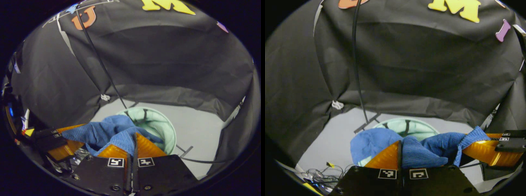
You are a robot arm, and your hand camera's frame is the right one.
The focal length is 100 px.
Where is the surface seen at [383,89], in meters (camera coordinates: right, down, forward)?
(-0.089, -0.074, 0.759)

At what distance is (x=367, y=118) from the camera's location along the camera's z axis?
2.900 feet

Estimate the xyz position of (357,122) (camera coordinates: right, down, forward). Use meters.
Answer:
(-0.346, 0.240, 0.848)

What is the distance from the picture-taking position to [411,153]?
10.2 centimetres

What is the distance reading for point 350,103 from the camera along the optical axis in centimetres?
90.1

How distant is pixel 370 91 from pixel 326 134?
601 mm

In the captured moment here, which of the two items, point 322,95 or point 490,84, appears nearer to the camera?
point 490,84

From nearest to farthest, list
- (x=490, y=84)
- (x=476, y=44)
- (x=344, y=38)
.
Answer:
(x=476, y=44) < (x=344, y=38) < (x=490, y=84)

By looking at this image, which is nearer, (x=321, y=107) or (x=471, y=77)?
(x=471, y=77)

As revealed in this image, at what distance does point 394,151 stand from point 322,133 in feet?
3.124

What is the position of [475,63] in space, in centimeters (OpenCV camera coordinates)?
(51.7, -26.4, 48.1)

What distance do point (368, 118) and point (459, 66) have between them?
858mm

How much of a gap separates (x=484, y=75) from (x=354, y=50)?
0.872 m

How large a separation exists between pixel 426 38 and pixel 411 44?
9.3cm

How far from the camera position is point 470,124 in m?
0.926

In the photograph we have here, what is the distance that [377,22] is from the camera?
40.4cm

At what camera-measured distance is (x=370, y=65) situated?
2.014 ft

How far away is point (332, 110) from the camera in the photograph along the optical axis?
0.857 m

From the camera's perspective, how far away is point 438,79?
0.636 metres

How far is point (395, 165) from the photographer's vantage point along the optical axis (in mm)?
81

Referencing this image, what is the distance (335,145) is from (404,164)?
0.854 m

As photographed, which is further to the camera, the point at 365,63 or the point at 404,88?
the point at 404,88

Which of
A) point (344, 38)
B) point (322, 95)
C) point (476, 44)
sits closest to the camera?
point (476, 44)
